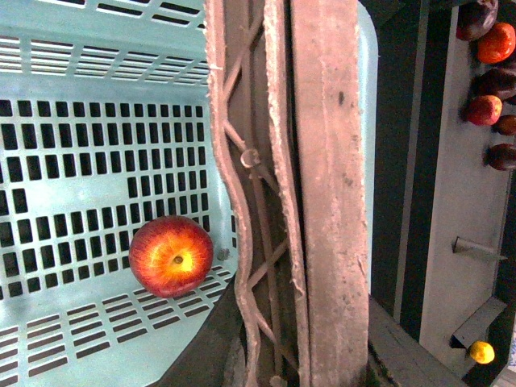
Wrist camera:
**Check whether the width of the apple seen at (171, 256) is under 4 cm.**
No.

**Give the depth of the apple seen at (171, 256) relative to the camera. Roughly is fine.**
That's 31 cm.

